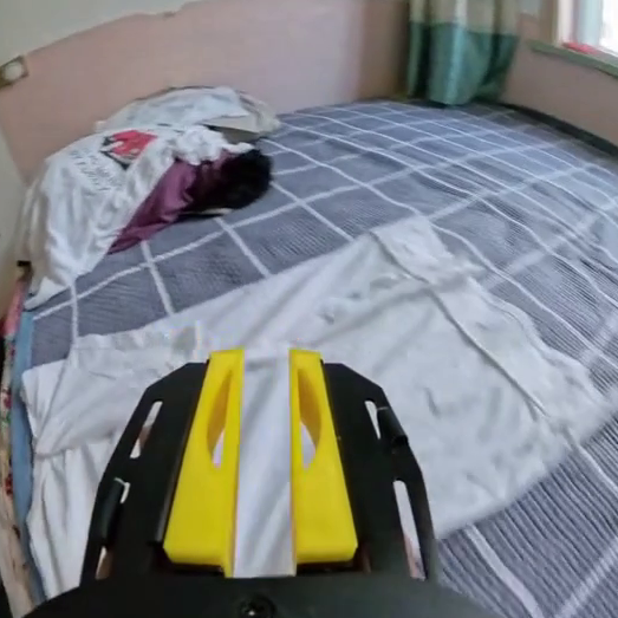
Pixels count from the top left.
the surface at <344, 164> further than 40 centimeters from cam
yes
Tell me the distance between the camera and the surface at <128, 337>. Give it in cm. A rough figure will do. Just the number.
37
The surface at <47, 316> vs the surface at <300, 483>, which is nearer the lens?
surface at <300, 483>
